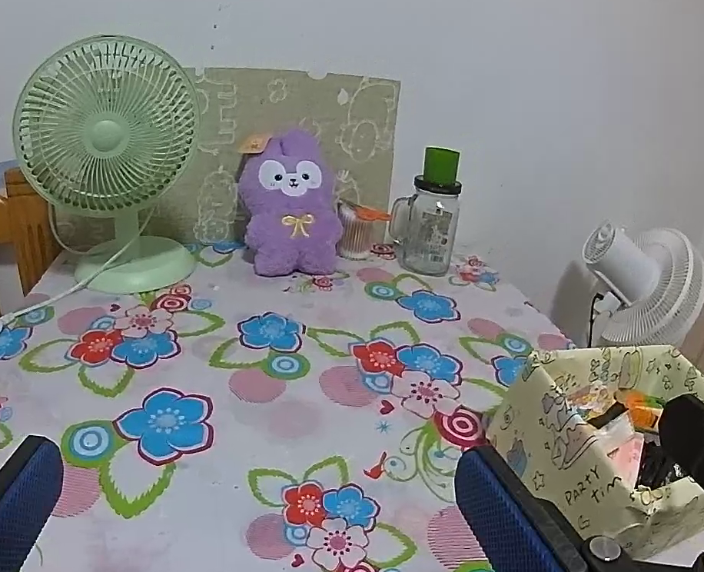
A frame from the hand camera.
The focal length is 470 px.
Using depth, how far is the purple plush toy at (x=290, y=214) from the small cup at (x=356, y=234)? Approximately 12.8cm.
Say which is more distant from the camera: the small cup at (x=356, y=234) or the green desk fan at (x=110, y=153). The small cup, by depth.
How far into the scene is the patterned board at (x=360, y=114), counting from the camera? I'd estimate 74.9cm.
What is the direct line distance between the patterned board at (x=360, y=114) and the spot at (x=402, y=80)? About 9.6cm.
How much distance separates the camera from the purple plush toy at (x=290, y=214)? The camera is 65.2cm from the purple plush toy at (x=290, y=214).
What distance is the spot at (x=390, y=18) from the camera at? 69.1cm, roughly.
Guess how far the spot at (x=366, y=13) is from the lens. Depth: 67.8cm.
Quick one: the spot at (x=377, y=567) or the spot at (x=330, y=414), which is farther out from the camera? the spot at (x=330, y=414)
